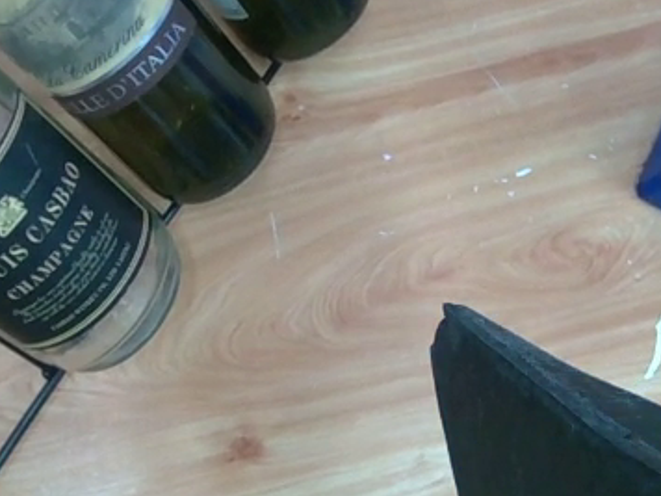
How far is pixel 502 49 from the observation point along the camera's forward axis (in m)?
0.44

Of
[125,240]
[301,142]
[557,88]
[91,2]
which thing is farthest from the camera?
[557,88]

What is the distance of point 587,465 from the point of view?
3.77 inches

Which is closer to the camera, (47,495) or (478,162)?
(47,495)

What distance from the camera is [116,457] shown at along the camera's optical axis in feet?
1.22

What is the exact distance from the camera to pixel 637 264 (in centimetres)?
43.0

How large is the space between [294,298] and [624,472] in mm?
315

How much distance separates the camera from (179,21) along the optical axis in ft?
1.01

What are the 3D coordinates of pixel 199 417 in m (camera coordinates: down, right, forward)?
(0.081, -0.063, 0.381)

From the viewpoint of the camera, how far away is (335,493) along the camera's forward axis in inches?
15.16

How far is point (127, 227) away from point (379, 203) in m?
0.15

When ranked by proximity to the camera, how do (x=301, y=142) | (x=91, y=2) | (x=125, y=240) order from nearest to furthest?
(x=91, y=2), (x=125, y=240), (x=301, y=142)

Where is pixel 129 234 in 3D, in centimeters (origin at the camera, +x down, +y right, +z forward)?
(-0.5, -8.1, 31.3)

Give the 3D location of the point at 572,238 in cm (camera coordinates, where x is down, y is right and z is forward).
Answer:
(-0.5, 12.0, 42.7)

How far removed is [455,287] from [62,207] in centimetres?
20.7

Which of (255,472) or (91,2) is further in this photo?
(255,472)

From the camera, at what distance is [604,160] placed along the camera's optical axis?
43.8cm

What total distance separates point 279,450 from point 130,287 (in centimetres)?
12.0

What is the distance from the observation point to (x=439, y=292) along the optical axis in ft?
1.35

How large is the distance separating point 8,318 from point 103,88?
9.6 cm

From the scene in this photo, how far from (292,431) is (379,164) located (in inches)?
5.55

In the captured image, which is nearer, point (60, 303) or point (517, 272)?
point (60, 303)

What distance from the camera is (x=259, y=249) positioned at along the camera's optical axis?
1.315 ft
